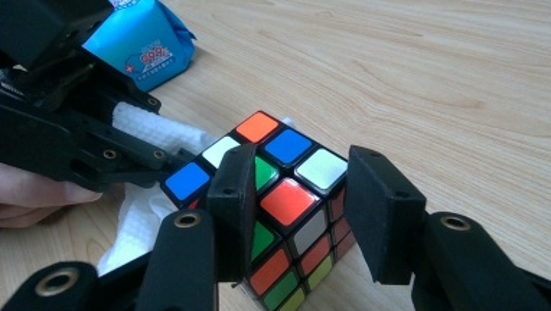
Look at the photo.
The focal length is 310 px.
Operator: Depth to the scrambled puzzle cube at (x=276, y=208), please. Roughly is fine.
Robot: 0.09 meters
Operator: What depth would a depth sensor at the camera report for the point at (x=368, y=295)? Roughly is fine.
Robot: 0.13 meters
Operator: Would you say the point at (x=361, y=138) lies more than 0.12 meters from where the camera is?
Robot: yes
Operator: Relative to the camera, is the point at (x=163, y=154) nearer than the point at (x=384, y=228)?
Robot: no
